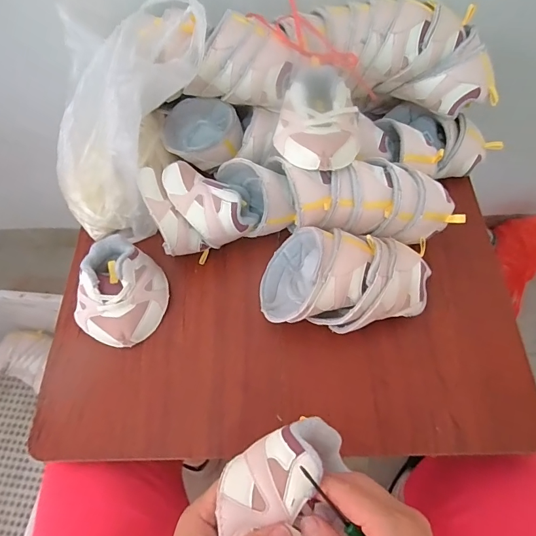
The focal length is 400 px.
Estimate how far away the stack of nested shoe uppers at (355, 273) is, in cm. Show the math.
Opposite edges: (263, 274), (426, 300)
True size ≈ 19.8 cm
Apparent size = √((426 - 263)² + (300 - 274)²) = 165 px
Distance from the camera = focal length × true size / apparent size = 400 × 19.8 / 165 = 48.0 cm
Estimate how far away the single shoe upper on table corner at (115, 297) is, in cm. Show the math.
Opposite edges: (118, 234), (118, 348)
True size ≈ 14.3 cm
Apparent size = 348 - 234 = 114 px
Distance from the camera = focal length × true size / apparent size = 400 × 14.3 / 114 = 50.2 cm
